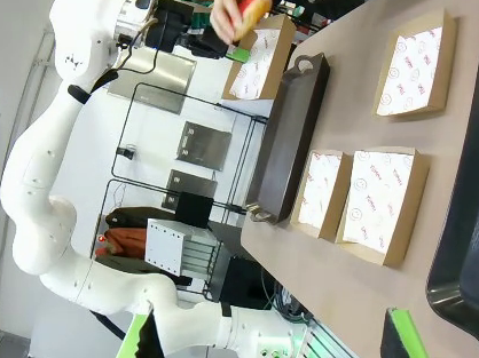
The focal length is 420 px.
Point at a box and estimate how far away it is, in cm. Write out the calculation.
Pixel: (395, 195)
Endpoints: (369, 259), (394, 148)
Size in the image = √((394 − 369)² + (259 − 148)²) = 114 px
Physical size ≈ 14.8 cm
Distance = focal length × physical size / size in the image = 420 × 14.8 / 114 = 54.5 cm
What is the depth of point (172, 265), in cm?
203.3
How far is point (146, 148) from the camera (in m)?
4.08
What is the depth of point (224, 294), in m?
1.77
